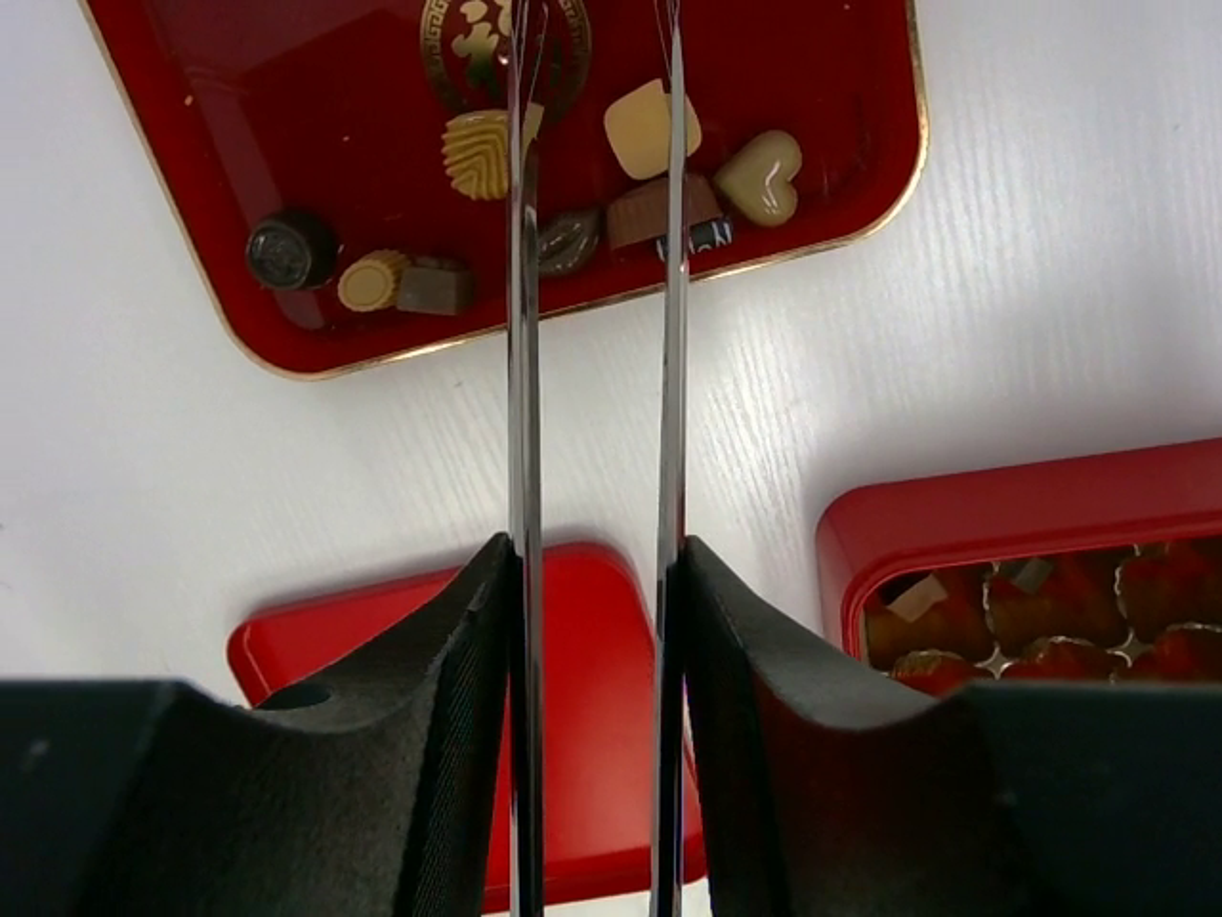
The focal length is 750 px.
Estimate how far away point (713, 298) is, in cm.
26.2
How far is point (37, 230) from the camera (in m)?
0.272
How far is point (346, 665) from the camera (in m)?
0.084
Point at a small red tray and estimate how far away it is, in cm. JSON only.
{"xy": [881, 533], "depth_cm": 25.0}
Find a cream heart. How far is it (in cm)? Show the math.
Position in the image: (757, 176)
Opposite edges: (738, 209), (800, 151)
Apparent span = sqrt((800 - 738)^2 + (209 - 151)^2) = 85 px
True span ≈ 2.6 cm
Depth = focal length * true span / apparent span = 750 * 2.6 / 85 = 22.9 cm
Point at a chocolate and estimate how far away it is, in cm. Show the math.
Position in the image: (569, 237)
Opposite edges: (569, 213), (569, 274)
Apparent span = 274 - 213 = 61 px
True span ≈ 2.0 cm
Depth = focal length * true span / apparent span = 750 * 2.0 / 61 = 24.6 cm
